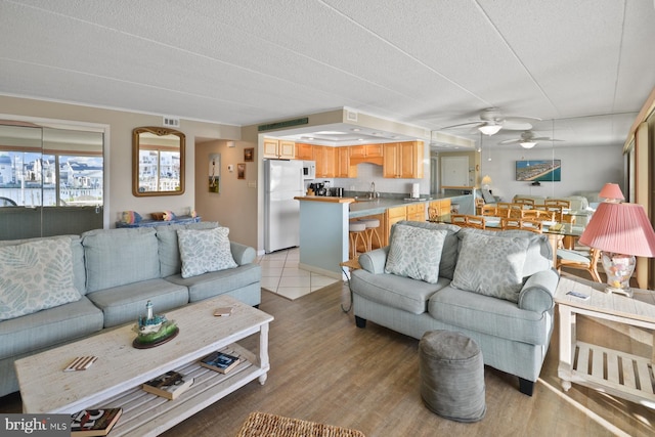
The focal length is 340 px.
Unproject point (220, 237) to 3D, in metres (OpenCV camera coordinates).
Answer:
(-1.08, 0.20, 3.42)

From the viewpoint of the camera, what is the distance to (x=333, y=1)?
1.82m

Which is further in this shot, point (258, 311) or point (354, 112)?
point (354, 112)

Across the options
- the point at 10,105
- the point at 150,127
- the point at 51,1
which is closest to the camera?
the point at 51,1

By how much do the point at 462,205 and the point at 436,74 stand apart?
174 inches

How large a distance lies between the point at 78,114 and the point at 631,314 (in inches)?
225

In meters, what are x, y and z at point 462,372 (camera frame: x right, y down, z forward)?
(0.77, 0.87, 1.92)

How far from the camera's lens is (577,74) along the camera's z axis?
308cm

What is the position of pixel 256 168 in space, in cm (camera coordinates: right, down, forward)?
(-125, -88, 594)

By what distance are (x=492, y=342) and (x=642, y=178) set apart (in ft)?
10.7

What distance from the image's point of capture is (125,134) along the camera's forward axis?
4.68m

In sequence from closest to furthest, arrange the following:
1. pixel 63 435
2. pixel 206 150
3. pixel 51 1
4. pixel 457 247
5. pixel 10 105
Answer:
pixel 63 435 < pixel 51 1 < pixel 457 247 < pixel 10 105 < pixel 206 150

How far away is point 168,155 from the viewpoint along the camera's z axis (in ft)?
16.8

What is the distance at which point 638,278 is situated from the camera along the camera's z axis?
415 cm

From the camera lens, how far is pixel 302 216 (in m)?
5.15

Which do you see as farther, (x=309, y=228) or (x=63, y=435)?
(x=309, y=228)

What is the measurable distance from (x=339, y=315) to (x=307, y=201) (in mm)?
2085

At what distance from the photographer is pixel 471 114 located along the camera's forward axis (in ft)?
16.2

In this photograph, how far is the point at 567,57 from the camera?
2666 millimetres

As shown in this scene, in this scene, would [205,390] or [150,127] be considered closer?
[205,390]

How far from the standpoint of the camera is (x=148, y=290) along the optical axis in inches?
109

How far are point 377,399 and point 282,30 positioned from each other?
2.43 m

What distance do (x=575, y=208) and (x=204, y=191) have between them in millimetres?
6726
